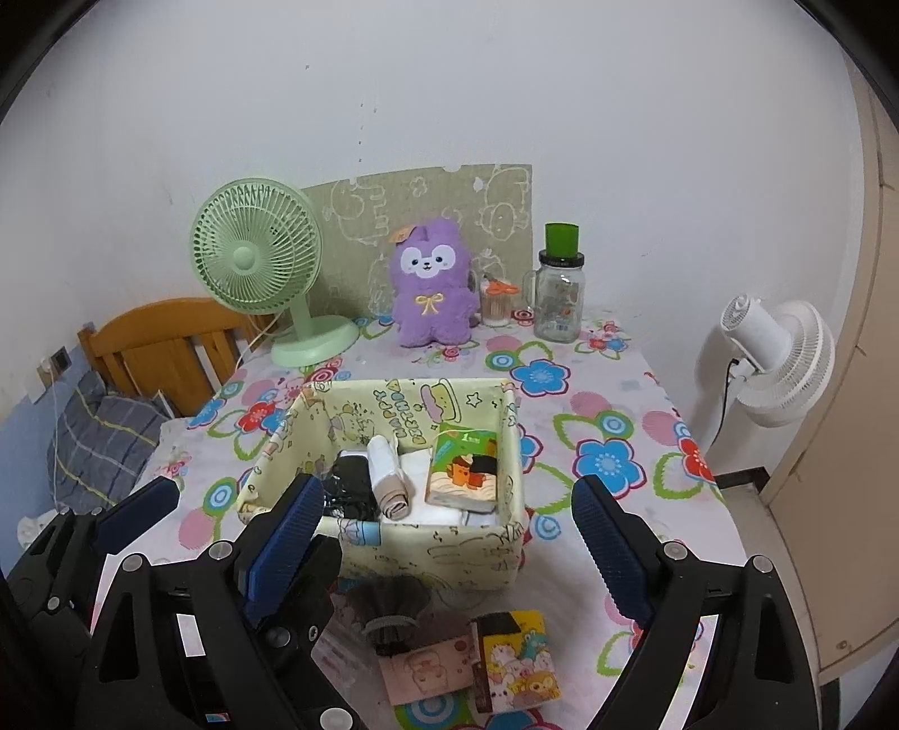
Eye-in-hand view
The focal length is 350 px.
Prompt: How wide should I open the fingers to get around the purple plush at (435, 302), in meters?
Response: approximately 0.123 meters

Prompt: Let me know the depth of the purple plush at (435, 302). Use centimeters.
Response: approximately 52.8 centimeters

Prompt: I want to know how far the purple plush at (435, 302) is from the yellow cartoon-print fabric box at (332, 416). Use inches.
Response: approximately 10.6 inches

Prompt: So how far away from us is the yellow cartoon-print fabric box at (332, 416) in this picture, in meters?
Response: approximately 0.333 meters

